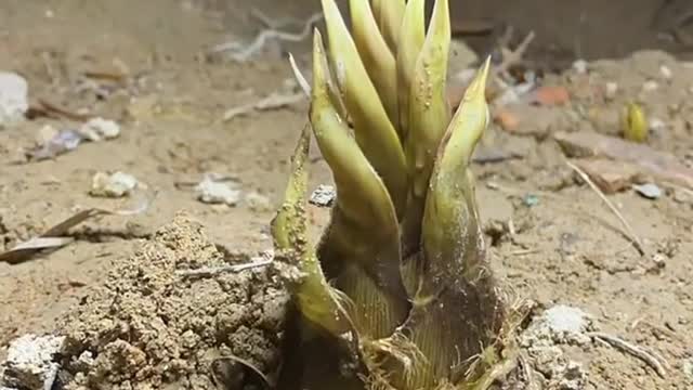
- To pick up the thin stick at <264, 38>, how wide is it across? Round it.
- About 1 centimeter.
- Tell me the distance between the camera and the thin stick at <264, 38>. Round it.
- About 118 centimeters.
- How long do you think the overlapping leaf sheath at <356, 220> is? Round it.
- About 12 centimeters.
- Can you tell how far the overlapping leaf sheath at <356, 220> is from the camera? Round it.
- About 66 centimeters.
- how far away is the white stone at <113, 184> from the camera in this shot
Round it.
- About 90 centimeters.
- What's the overall length of the thin stick at <264, 38>? Round it.
- About 8 centimeters.
